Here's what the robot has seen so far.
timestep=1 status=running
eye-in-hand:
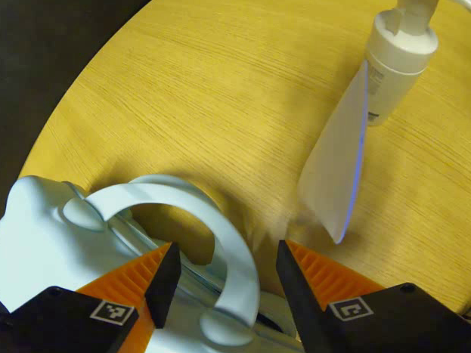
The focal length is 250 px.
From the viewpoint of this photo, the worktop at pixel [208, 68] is 28.3 cm away.
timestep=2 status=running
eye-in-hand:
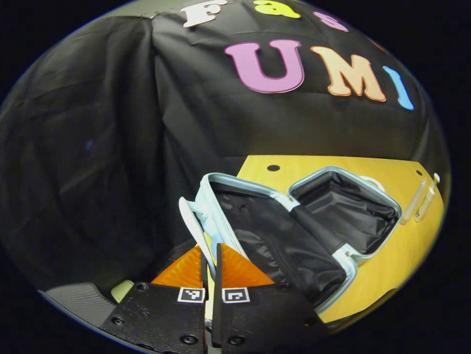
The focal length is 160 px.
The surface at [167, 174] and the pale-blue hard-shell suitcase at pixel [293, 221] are 70.2 cm apart.
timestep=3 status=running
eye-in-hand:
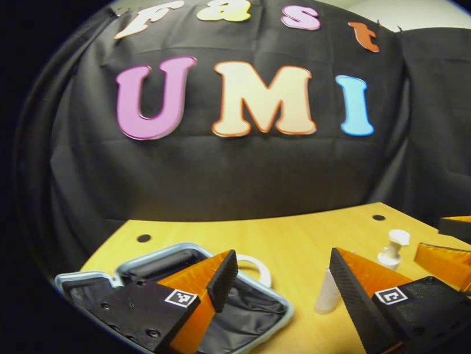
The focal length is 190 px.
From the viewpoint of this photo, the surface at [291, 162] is 59.2 cm away.
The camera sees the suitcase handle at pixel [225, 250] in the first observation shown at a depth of 14.0 cm.
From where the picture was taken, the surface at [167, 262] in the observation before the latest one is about 77.8 cm away.
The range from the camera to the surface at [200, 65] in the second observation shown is 56.2 cm.
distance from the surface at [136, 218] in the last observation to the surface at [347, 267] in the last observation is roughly 76.4 cm
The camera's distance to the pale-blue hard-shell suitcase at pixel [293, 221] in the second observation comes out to 31.6 cm.
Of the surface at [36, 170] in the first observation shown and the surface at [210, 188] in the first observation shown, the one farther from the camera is the surface at [36, 170] in the first observation shown.
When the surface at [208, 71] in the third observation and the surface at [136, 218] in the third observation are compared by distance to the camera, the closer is the surface at [208, 71] in the third observation.
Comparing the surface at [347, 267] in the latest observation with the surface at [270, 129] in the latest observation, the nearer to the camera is the surface at [347, 267] in the latest observation.
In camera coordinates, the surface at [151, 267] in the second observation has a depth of 65.8 cm.
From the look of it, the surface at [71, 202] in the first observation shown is 14.4 cm from the camera.
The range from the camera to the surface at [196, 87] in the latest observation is 54.8 cm.
